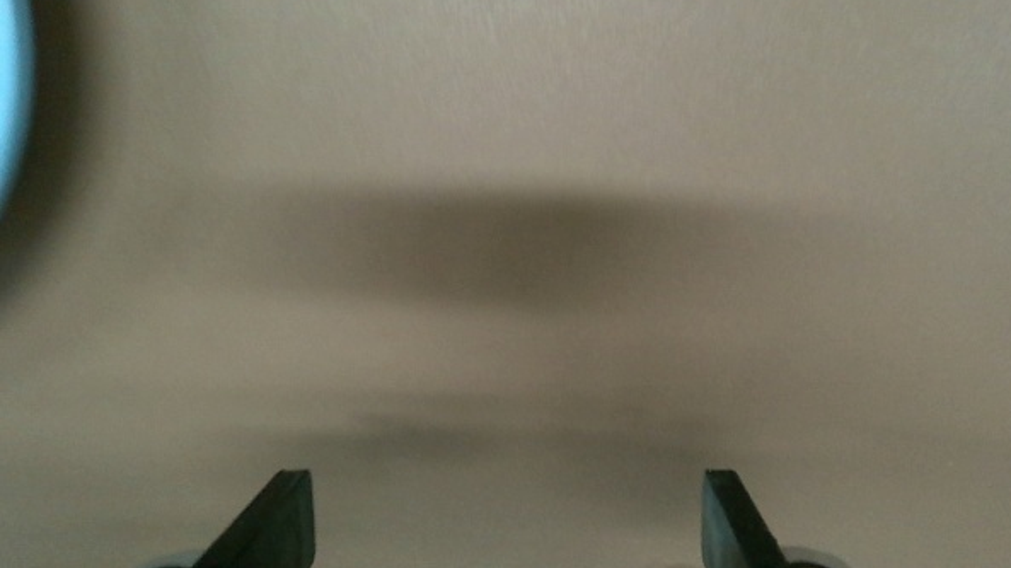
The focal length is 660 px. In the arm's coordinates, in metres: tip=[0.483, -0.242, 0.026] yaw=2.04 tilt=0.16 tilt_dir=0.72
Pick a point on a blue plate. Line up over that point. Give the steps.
Blue plate: pixel (17, 55)
Spot straight below the gripper: (511, 415)
Gap right in the picture ~ -0.104 m
Gap up in the picture ~ 0.105 m
Picture right, in the arm's axes = (cos(yaw), sin(yaw)) = (cos(2.04), sin(2.04)) = (-0.452, 0.892)
Picture up, in the arm's axes = (-sin(yaw), cos(yaw)) = (-0.892, -0.452)
Move = gap right * picture right + gap up * picture up = -0.104 * (-0.452, 0.892) + 0.105 * (-0.892, -0.452) = (-0.047, -0.140) m
Goal = tip + move = (0.483, -0.242) + (-0.047, -0.140) = (0.436, -0.382) m
Length of the move = sqrt((-0.047)**2 + (-0.140)**2) = 0.148 m
Lined up to begin with (within 0.02 m)? 0.148 >= 0.02, so no
